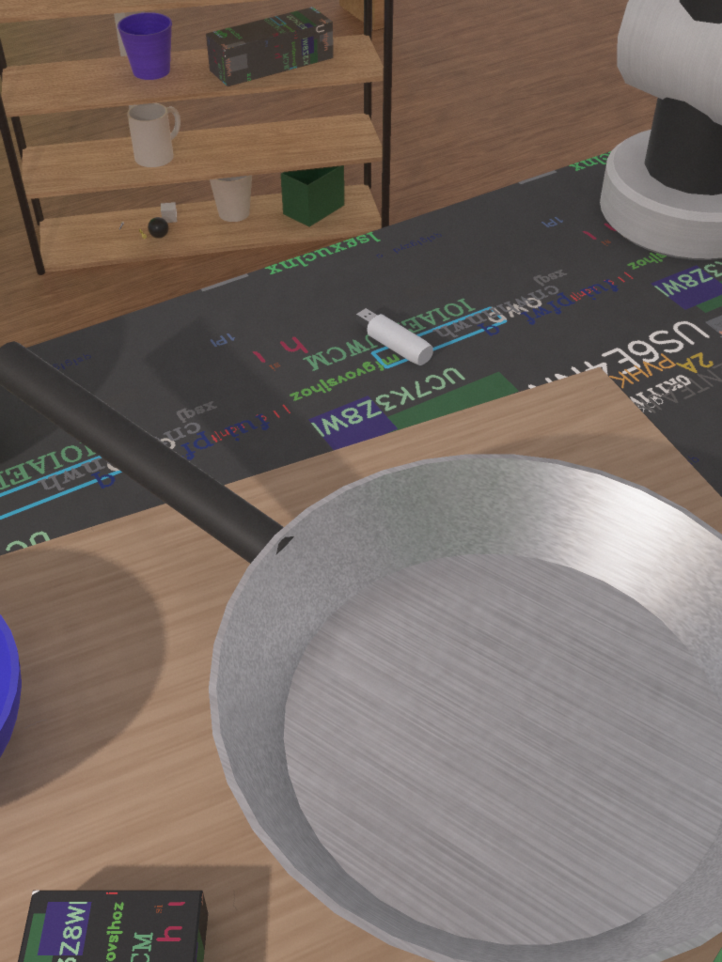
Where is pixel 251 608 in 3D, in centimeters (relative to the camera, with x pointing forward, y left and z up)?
(46.4, 4.6, -5.4)

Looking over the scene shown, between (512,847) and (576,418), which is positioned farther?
(576,418)

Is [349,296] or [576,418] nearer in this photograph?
[576,418]

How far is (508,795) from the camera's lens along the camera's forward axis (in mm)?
440

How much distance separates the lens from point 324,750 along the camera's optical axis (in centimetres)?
45.5

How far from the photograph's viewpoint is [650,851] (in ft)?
1.390

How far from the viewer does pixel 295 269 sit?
69.9cm

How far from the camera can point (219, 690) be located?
16.89 inches

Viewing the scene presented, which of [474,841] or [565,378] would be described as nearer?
[474,841]

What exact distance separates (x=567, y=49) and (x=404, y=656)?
2.539 m

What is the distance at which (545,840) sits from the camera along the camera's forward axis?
1.401ft

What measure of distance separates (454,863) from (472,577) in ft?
0.464

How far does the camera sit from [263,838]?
38.4 cm

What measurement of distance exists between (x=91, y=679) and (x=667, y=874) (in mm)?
252

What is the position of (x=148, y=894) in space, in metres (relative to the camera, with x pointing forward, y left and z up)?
(0.394, 0.076, -0.148)

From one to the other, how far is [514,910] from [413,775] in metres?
0.066

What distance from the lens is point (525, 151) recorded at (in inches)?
92.95
